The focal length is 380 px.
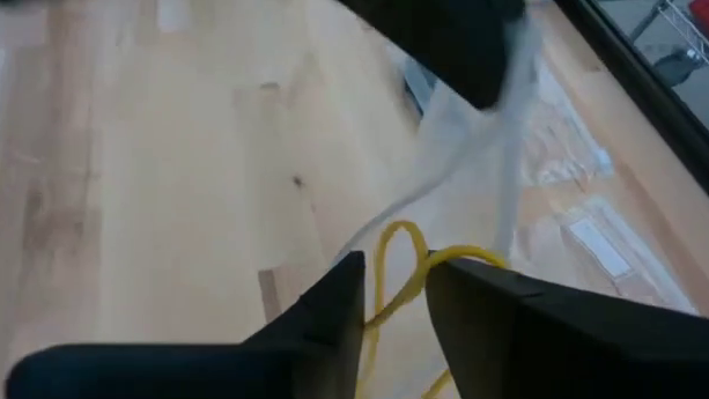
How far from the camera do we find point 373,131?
0.294 meters

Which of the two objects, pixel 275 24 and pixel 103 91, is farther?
pixel 275 24

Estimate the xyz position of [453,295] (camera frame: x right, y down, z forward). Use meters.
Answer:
(0.022, 0.022, 0.083)

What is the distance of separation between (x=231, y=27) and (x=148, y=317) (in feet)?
0.833

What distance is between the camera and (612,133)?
320 millimetres

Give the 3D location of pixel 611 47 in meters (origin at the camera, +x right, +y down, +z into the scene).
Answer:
(0.251, -0.148, 0.360)

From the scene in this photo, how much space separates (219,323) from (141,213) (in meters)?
0.092

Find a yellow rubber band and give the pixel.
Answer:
[399, 248]

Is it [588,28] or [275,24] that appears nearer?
[275,24]

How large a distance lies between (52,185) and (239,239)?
0.131 meters

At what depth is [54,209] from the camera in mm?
240

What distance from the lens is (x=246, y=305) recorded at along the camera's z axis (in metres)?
0.223

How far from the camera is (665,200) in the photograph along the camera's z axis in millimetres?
292

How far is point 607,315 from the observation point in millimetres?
50

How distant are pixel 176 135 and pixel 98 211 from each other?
7.3 cm

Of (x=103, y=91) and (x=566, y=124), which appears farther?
(x=566, y=124)

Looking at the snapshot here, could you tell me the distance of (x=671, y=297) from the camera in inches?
9.91

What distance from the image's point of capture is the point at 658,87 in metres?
0.331
